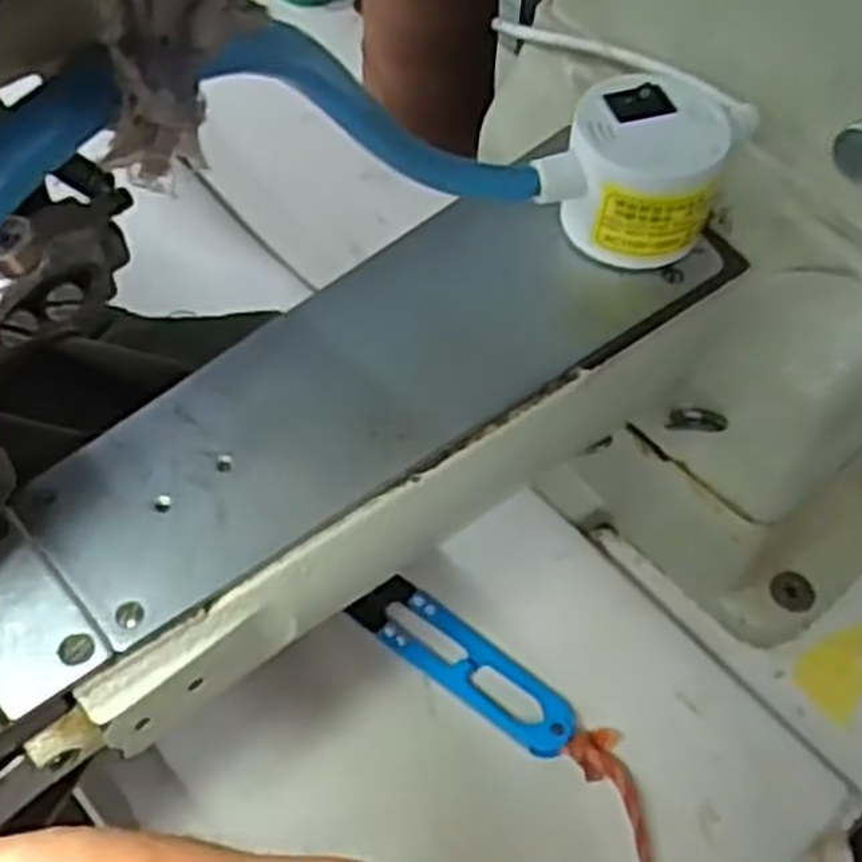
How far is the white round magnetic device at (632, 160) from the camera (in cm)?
25.0
